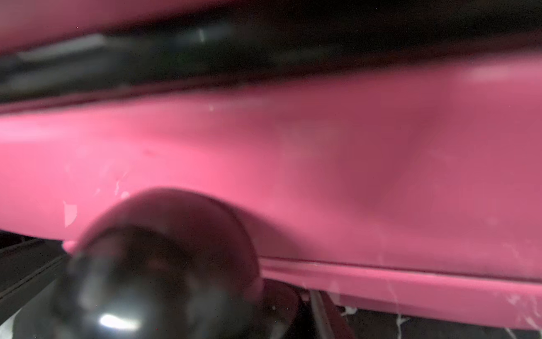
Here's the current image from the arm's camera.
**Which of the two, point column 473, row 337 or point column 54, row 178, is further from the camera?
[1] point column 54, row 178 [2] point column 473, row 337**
2

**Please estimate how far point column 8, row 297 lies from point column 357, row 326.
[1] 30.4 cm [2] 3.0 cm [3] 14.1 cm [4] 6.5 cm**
3

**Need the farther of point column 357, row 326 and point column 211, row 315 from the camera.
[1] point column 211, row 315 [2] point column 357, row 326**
2

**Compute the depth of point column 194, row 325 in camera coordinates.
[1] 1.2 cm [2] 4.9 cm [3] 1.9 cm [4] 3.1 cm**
2

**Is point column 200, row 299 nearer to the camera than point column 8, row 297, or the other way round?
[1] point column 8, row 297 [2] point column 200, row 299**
2

